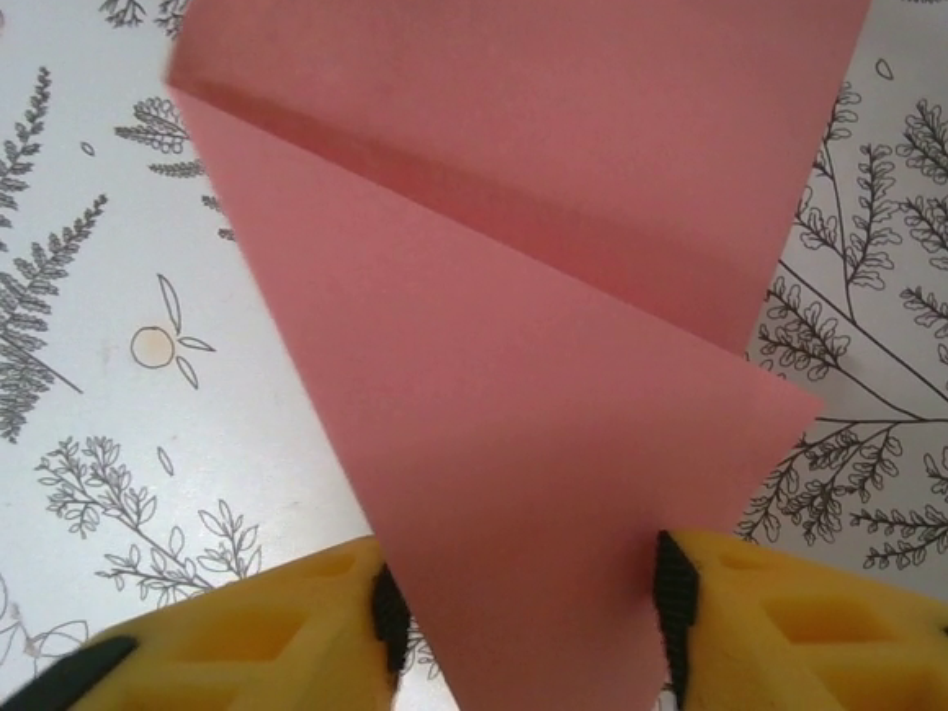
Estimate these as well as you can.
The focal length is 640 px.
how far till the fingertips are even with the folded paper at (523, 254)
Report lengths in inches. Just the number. 1
